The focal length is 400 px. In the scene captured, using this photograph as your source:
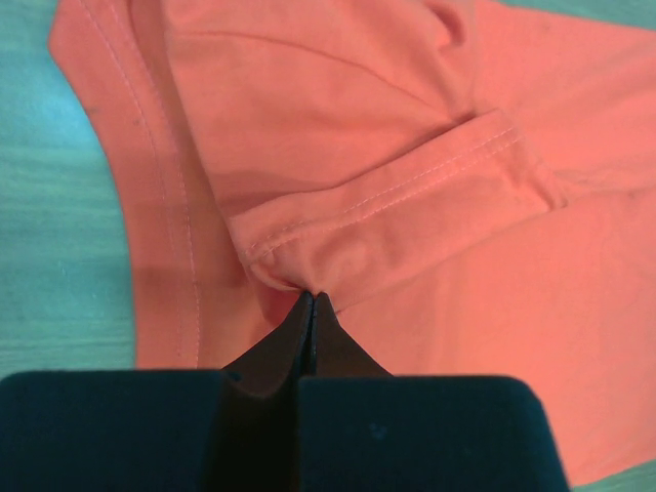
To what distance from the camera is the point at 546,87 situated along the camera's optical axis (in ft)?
0.744

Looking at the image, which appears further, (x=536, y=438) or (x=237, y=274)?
(x=237, y=274)

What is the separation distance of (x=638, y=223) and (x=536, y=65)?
0.146 m

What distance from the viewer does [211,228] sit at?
0.183 meters

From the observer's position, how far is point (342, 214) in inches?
7.86

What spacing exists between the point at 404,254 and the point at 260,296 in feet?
0.254

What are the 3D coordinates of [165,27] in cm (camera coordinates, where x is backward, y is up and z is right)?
(-15.3, 8.6, -6.4)

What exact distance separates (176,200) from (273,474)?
0.140 metres

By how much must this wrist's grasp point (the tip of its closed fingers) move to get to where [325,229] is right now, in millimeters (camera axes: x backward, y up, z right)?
(-46, 29, 4)

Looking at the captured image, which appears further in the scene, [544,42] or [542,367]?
[542,367]

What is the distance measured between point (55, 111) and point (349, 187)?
12.6 cm

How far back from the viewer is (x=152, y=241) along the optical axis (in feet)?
0.573

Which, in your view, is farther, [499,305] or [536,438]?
[499,305]

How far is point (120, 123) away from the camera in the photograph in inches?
6.34

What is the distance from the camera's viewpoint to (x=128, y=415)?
3.2 centimetres

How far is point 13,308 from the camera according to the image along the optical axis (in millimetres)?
162

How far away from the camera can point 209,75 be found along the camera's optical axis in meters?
0.166

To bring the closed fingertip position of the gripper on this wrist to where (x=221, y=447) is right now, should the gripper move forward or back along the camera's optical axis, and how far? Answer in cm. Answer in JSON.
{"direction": "back", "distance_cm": 11.2}

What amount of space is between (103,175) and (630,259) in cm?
33.6

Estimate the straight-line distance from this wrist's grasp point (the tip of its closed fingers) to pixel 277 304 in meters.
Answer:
0.049

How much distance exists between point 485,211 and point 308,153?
0.353ft

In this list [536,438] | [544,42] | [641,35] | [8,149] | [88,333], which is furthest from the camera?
[641,35]

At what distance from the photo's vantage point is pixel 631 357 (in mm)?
314

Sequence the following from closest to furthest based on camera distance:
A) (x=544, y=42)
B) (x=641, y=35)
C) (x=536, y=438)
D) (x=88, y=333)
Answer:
1. (x=536, y=438)
2. (x=88, y=333)
3. (x=544, y=42)
4. (x=641, y=35)

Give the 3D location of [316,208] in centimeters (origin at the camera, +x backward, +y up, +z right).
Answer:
(-19.3, 2.0, -0.7)

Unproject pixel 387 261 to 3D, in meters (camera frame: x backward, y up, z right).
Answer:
(-0.209, -0.006, 0.030)

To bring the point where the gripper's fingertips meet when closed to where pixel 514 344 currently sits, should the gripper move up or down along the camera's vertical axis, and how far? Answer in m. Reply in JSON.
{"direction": "down", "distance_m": 0.044}
